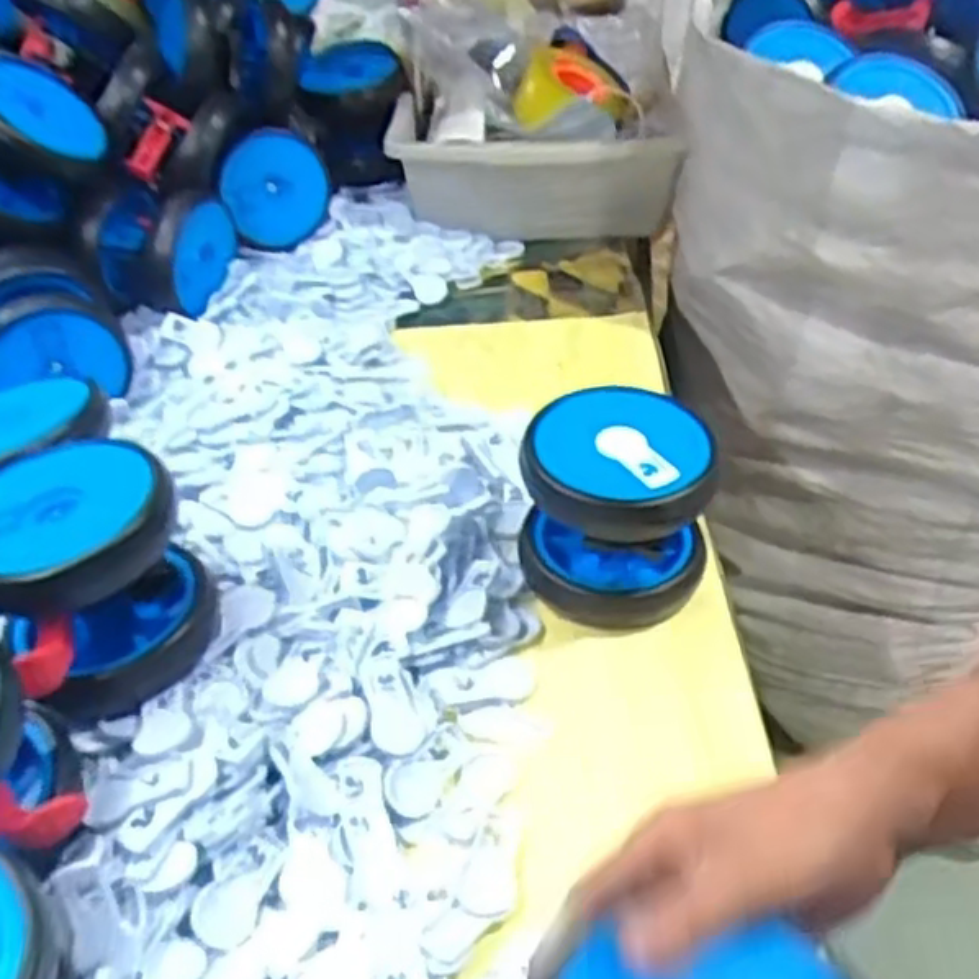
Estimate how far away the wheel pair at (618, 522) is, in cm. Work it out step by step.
Edge pixels: (618, 386), (618, 630)
Physical span ≈ 17.3 cm
Span in the image = 630 - 386 = 244 px
Focal length ≈ 1050 px
Distance = focal length × physical span / span in the image = 1050 × 17.3 / 244 = 74.4 cm
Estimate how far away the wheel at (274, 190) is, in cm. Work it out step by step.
Edge pixels: (273, 128), (273, 251)
Physical span ≈ 13.8 cm
Span in the image = 251 - 128 = 123 px
Distance = focal length × physical span / span in the image = 1050 × 13.8 / 123 = 117.8 cm
